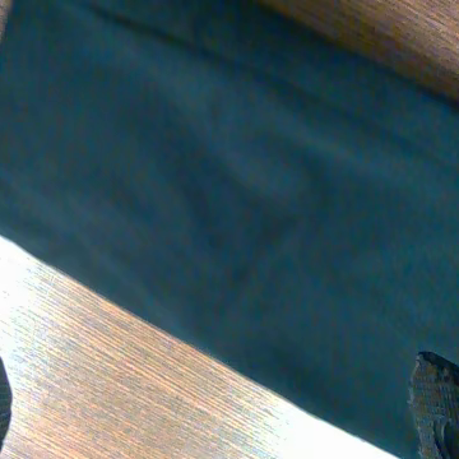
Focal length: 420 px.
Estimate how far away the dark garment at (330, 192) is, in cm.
16.6
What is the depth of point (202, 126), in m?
0.155
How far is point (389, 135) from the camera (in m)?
0.145
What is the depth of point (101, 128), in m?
0.161
